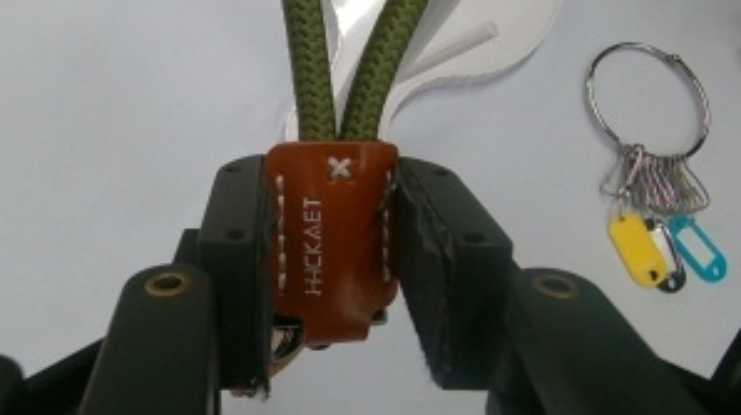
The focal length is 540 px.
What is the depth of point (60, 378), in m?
0.071
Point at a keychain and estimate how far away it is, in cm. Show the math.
Location: (652, 182)
Opposite edges: (639, 43), (675, 291)
Apparent size = √((675 - 639)² + (291 - 43)²) = 251 px
Actual size ≈ 16.9 cm
Distance from the camera = focal length × actual size / apparent size = 540 × 16.9 / 251 = 36.4 cm
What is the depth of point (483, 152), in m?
0.334
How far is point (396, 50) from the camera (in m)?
0.101
